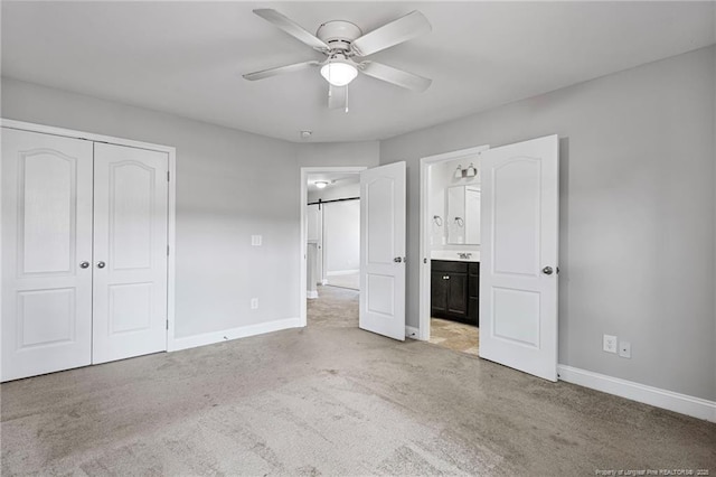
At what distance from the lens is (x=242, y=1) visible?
76.1 inches

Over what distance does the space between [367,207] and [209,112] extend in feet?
6.67

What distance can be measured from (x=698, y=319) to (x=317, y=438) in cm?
255

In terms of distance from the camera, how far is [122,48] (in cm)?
244

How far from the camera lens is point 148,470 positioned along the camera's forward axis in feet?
5.99

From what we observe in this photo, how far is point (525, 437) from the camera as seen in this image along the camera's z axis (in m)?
2.14

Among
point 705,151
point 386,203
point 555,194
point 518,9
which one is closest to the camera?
point 518,9

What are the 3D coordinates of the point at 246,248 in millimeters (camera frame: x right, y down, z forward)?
(-1310, 112, 4332)

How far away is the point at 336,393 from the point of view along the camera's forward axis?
2.72m

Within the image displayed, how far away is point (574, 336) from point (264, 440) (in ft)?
8.12

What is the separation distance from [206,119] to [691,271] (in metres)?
4.32

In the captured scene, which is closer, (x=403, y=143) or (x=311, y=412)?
(x=311, y=412)

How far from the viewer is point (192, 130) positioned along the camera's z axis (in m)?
3.90

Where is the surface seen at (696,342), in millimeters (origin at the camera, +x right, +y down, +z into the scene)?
(2218, 678, 2412)

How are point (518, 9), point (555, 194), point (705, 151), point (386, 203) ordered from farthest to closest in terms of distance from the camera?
1. point (386, 203)
2. point (555, 194)
3. point (705, 151)
4. point (518, 9)

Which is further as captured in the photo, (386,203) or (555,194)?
(386,203)

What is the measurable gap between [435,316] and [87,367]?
4.12 meters

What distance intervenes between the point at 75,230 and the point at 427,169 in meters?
3.48

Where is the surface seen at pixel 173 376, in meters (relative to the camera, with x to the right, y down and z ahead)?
(-1.53, 1.15, 3.06)

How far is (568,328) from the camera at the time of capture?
301 cm

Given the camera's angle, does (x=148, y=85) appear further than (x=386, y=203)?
No

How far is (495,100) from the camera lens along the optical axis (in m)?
3.32

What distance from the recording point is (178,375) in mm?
3084
